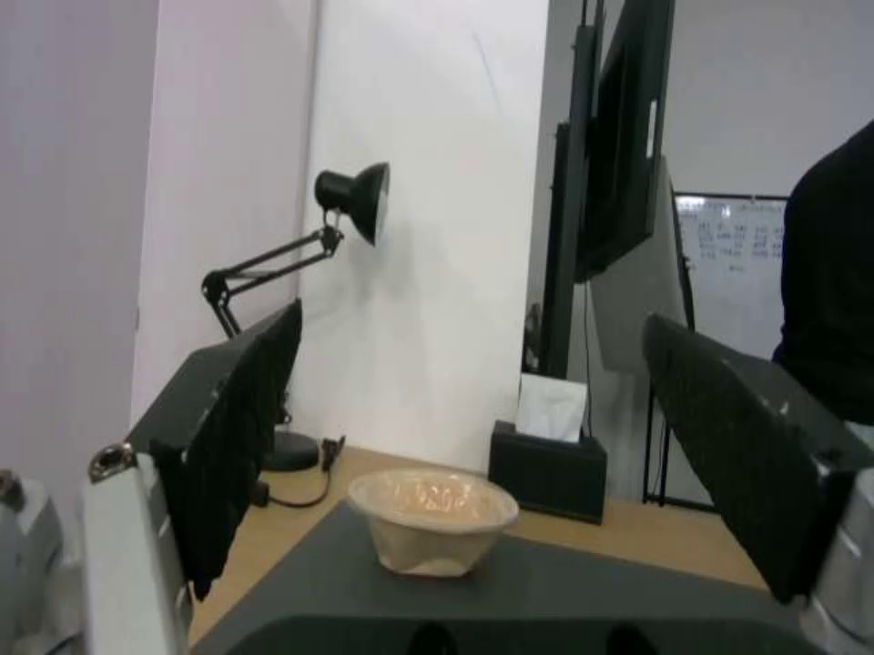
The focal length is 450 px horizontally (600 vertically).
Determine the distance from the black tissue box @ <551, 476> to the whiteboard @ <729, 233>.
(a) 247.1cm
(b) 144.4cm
(a)
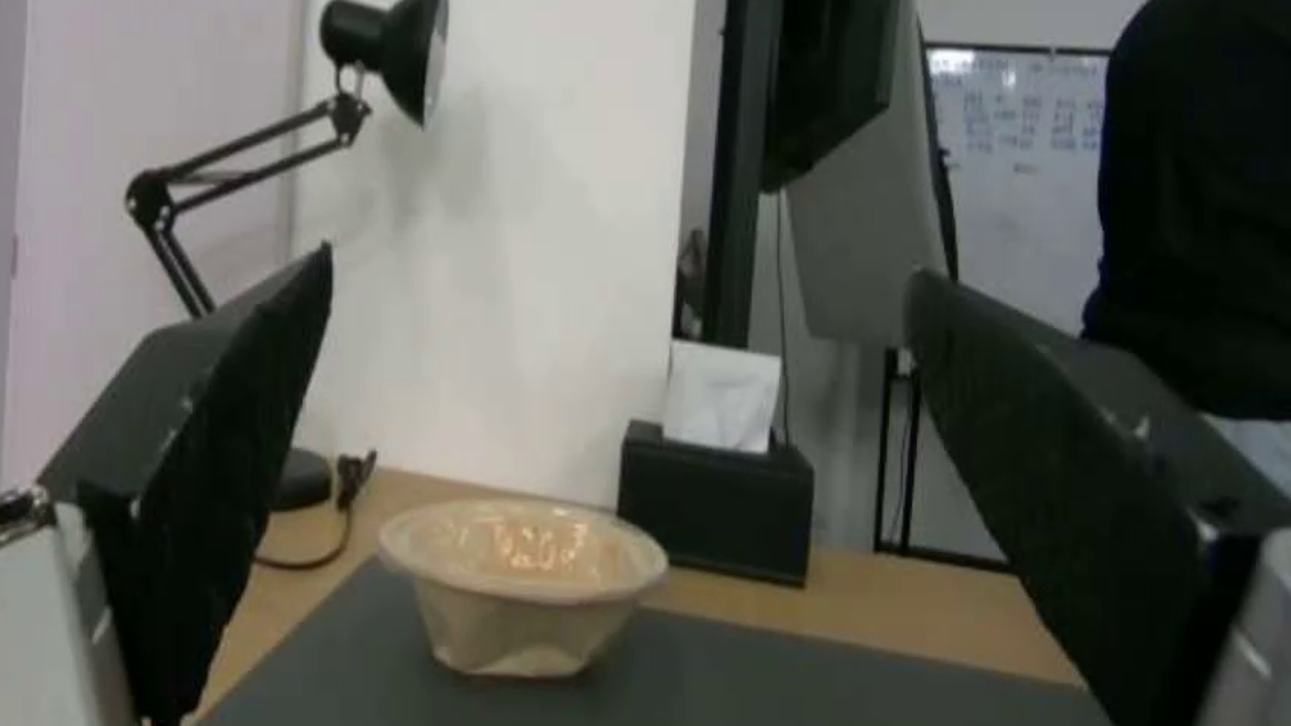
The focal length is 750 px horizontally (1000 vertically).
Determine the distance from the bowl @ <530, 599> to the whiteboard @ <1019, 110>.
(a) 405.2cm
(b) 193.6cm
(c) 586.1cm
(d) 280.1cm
(d)
